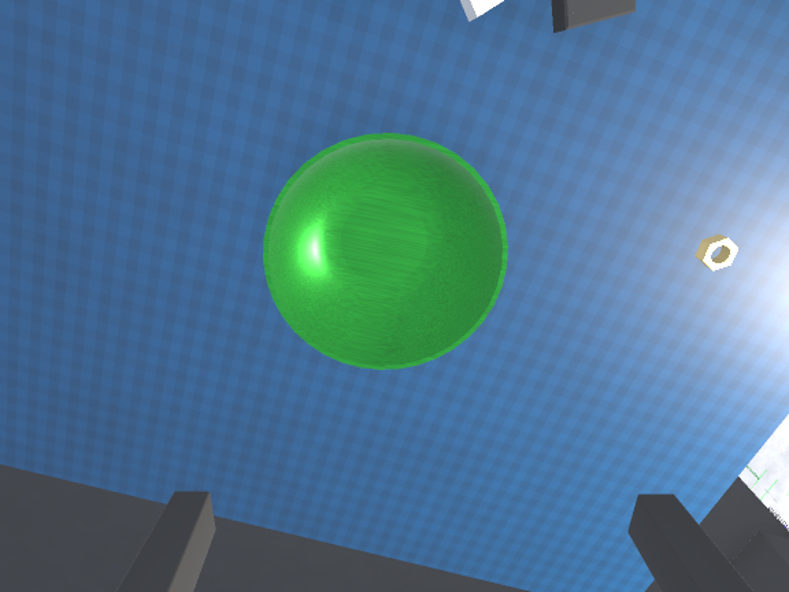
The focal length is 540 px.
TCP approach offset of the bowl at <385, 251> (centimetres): 26.2
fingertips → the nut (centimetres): 34.3
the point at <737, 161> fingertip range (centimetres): 34.4
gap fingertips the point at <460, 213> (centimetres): 25.2
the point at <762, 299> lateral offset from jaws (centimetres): 26.0 right
